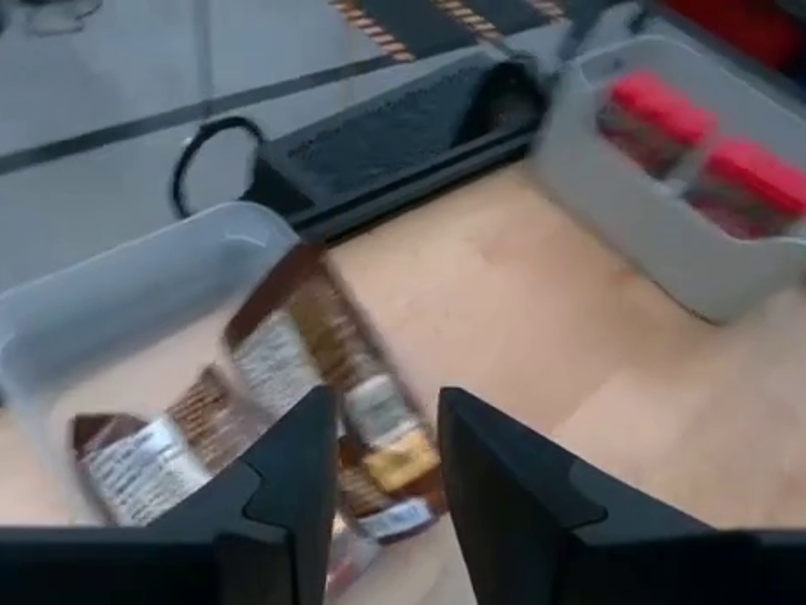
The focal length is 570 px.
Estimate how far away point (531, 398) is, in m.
0.301
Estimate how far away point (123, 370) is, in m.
0.260
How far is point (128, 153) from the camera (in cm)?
157.1
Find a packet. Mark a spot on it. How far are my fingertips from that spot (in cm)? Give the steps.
Where the fingertips would meet: at (385, 420), depth: about 11.0 cm
Packet: at (298, 335), depth: about 23.9 cm
Ahead = object depth - fingertip depth = 23.9 - 11.0 = 12.9 cm
Right of the fingertips: about -2.4 cm
Down from the fingertips: about -1.3 cm
Total distance = sqrt(ahead^2 + right^2 + down^2) = sqrt(12.9^2 + (-2.4)^2 + (-1.3)^2) = 13.2 cm
